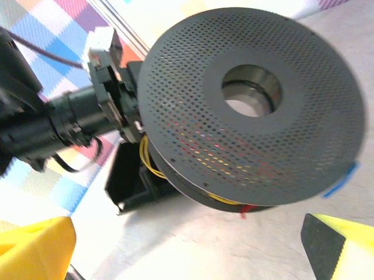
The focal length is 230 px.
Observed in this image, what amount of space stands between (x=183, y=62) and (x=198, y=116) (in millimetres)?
55

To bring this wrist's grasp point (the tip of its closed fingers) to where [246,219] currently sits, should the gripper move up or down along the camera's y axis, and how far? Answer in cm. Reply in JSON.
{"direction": "down", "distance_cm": 8.1}

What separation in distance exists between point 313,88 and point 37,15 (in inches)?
31.43

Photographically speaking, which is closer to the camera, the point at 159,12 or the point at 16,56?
the point at 16,56

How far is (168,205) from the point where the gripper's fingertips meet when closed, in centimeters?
37.6

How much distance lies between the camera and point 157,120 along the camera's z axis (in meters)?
0.182

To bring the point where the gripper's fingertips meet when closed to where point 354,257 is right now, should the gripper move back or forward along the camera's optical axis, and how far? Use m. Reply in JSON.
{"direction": "back", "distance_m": 0.027}

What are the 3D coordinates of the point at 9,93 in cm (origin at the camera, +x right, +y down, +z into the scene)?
(-15.3, -4.1, 19.9)

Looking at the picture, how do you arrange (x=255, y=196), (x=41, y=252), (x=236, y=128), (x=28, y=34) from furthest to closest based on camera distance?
(x=28, y=34)
(x=236, y=128)
(x=255, y=196)
(x=41, y=252)

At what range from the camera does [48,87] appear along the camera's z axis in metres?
0.697

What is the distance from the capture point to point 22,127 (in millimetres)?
224

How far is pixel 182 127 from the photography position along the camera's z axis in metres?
0.181

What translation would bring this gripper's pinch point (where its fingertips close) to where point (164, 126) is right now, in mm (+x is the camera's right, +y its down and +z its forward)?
(-17, -46, 88)

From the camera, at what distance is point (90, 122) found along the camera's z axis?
23.7 cm

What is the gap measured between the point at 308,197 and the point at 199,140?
8.8cm

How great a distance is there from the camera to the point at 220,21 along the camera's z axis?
22.3 centimetres

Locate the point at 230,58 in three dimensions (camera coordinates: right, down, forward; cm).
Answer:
(4.2, -7.4, 20.7)

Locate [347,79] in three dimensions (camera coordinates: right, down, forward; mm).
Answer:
(143, -54, 199)

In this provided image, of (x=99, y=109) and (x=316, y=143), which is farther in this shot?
(x=99, y=109)

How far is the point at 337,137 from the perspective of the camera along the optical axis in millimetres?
179

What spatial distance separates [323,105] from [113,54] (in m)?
0.234

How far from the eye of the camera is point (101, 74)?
22.2cm

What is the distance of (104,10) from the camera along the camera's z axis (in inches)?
31.55

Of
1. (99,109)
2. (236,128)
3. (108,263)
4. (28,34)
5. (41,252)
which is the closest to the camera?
(41,252)

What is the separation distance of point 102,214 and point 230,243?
38.0 cm

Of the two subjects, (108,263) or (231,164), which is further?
(108,263)

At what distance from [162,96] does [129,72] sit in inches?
3.26
